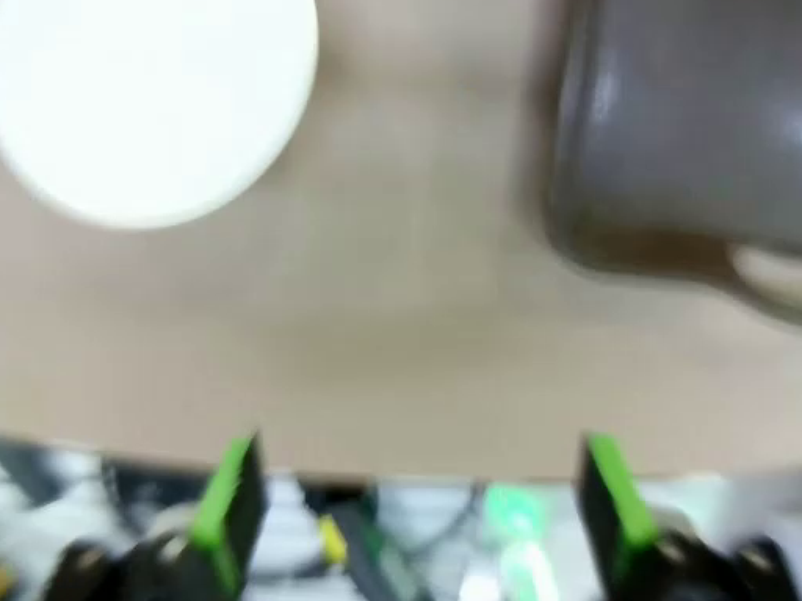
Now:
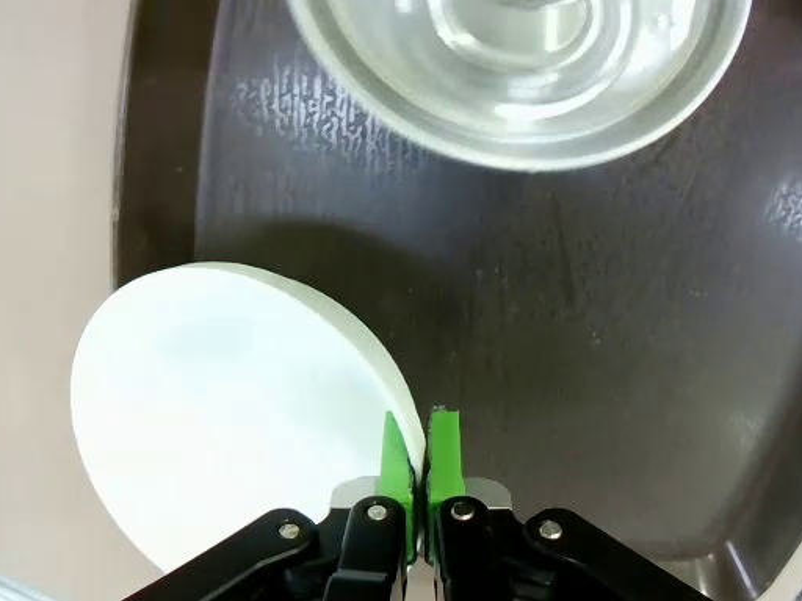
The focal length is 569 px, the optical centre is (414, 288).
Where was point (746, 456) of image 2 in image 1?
out of view
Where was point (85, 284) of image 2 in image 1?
out of view
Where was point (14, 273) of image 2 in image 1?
out of view
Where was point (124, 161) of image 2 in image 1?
out of view
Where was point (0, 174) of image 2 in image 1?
out of view
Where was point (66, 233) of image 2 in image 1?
out of view
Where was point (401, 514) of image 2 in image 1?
on the gripper
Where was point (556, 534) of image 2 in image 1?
on the gripper
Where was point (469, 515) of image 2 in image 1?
on the gripper
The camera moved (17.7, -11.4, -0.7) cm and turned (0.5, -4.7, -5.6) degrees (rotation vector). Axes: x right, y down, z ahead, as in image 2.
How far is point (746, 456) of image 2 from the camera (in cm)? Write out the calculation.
Same point in image 1: out of view, so can't triangulate
Estimated depth ≈ 21.0 cm
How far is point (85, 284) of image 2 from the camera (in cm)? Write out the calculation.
Same point in image 1: out of view, so can't triangulate
Estimated depth ≈ 19.8 cm
